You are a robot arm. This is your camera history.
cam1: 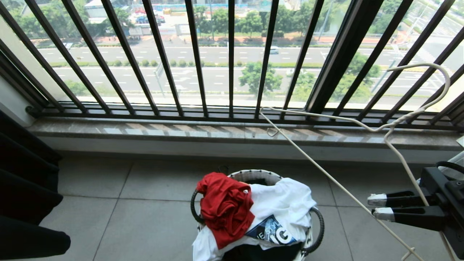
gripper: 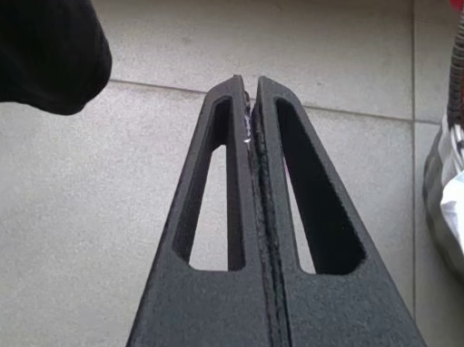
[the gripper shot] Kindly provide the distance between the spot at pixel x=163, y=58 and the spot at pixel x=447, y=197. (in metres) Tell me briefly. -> Just about 0.501 metres.
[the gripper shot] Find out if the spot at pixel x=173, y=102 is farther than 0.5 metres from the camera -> yes
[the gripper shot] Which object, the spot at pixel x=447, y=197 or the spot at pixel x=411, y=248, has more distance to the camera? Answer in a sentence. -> That would be the spot at pixel x=411, y=248.
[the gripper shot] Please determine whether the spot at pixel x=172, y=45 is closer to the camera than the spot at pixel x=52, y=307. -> no
